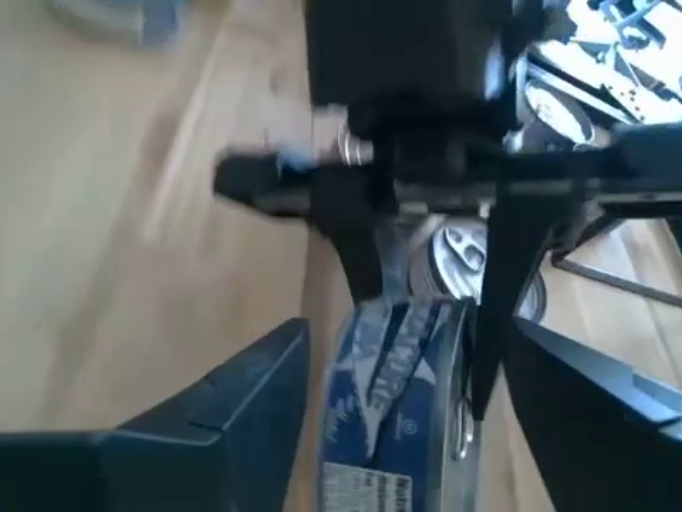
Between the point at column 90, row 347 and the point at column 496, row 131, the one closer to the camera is the point at column 496, row 131.
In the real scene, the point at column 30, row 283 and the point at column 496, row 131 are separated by 19.8 centimeters, point to point.
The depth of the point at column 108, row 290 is 21.5 centimeters.
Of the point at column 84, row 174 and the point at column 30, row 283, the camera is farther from the point at column 84, row 174.
